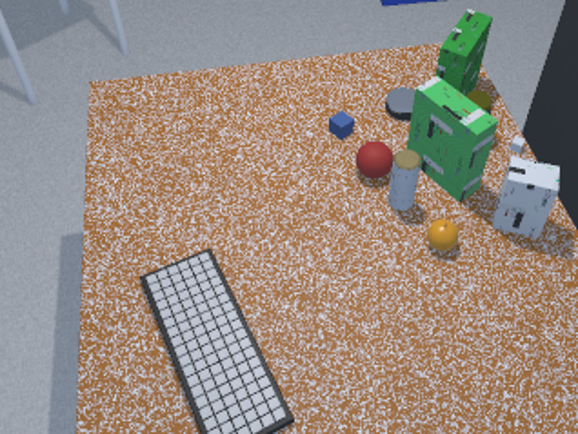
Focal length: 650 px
Between the box located at column 449, row 137 and the can located at column 404, row 178, what's the distance? -> 122 mm.
Between point column 199, row 347 and point column 360, row 33, what's the distance? -> 1851 mm.
Between point column 260, row 400 and point column 217, row 371, what's the distance? -> 87 mm.
